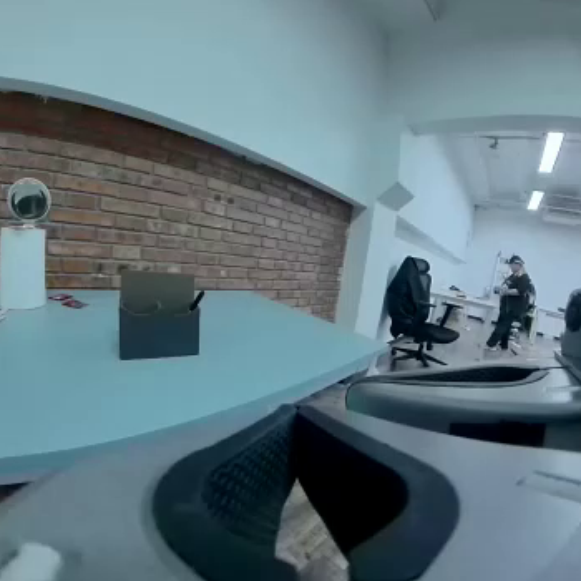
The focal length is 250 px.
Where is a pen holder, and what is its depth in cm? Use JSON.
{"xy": [158, 317], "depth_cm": 43.7}
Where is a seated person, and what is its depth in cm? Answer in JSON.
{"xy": [515, 302], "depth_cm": 293.8}
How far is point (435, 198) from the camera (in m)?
2.794
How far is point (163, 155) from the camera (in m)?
0.860
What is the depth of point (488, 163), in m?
3.289
